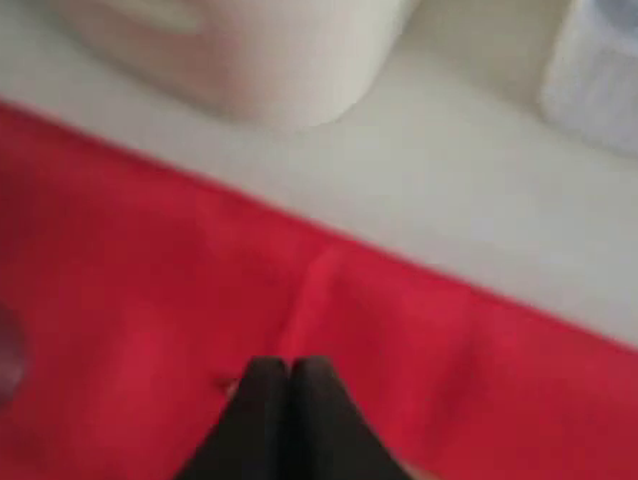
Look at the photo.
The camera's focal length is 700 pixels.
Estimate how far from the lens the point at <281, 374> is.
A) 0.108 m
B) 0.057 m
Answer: A
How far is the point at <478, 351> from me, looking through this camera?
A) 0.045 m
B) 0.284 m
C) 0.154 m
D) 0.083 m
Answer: B
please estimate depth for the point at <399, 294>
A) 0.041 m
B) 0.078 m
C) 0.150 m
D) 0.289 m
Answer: D
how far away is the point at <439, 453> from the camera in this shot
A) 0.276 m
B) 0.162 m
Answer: A
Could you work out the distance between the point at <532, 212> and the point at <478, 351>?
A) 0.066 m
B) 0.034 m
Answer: A
